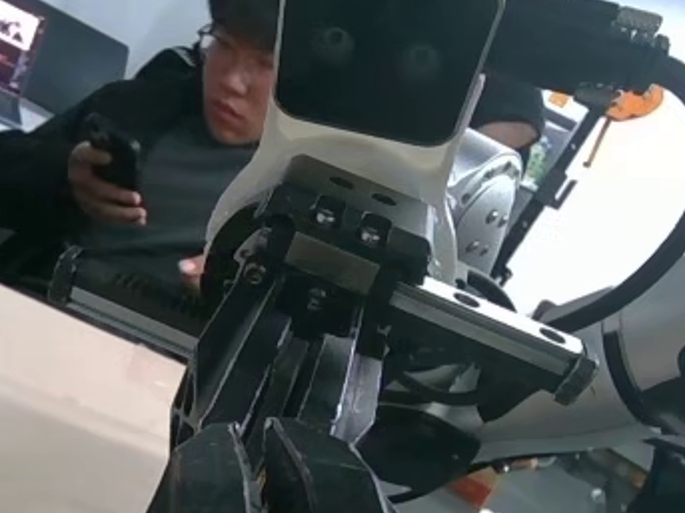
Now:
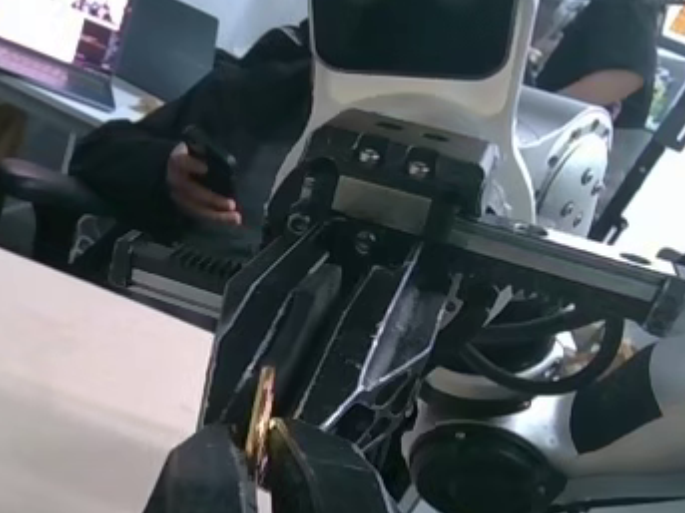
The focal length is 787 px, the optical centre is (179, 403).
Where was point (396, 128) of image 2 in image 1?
moved
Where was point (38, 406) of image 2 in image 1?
out of view
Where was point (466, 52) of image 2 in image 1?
moved
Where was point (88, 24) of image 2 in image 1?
out of view
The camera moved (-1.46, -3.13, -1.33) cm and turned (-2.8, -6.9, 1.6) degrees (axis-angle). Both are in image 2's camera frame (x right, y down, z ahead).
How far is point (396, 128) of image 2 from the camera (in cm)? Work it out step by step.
In image 1: it moved, so can't triangulate
Depth ≈ 16.2 cm
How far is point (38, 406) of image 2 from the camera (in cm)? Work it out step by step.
In image 1: out of view, so can't triangulate
Depth ≈ 47.4 cm
